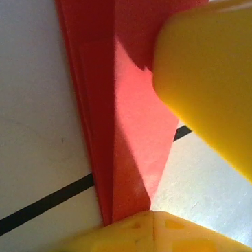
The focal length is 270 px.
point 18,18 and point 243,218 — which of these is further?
point 243,218

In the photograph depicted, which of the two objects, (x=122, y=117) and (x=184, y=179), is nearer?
(x=122, y=117)

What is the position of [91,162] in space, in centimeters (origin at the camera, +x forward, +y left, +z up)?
(7.5, 0.9, -1.0)

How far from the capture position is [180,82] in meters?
0.051

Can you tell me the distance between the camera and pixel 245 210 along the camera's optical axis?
5.46 inches

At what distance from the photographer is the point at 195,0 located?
0.060 m

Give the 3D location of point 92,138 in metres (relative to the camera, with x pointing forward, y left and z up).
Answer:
(0.072, 0.009, -0.003)

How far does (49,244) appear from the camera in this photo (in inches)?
2.91

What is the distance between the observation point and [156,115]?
7.4 centimetres

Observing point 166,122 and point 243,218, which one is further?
point 243,218

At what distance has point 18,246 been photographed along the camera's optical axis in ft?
0.226

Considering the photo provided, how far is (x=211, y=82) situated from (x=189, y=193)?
7.1 centimetres

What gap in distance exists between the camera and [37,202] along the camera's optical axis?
6.9 cm

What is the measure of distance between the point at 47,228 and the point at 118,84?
42mm

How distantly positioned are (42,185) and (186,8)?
54 millimetres

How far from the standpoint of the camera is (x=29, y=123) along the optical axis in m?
0.063

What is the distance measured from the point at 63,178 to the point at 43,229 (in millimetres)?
14

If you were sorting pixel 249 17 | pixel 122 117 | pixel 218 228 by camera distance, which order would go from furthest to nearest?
pixel 218 228
pixel 122 117
pixel 249 17

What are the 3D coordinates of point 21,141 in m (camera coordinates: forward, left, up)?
(0.063, 0.024, -0.004)

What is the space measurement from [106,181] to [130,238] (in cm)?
1.7

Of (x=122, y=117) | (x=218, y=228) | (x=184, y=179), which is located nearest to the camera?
(x=122, y=117)

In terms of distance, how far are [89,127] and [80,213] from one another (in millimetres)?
26

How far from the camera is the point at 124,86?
0.063 m
